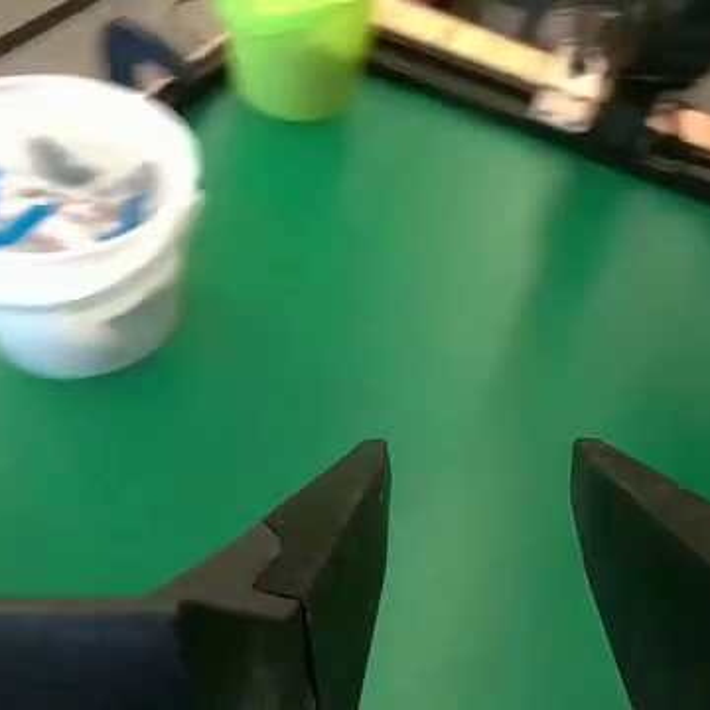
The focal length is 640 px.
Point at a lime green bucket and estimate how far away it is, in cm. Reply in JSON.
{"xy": [300, 38], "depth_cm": 49.8}
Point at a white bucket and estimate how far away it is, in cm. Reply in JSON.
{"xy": [73, 308], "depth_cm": 31.7}
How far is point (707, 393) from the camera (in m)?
0.476
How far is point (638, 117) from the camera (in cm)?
59.6
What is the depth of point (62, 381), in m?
0.376
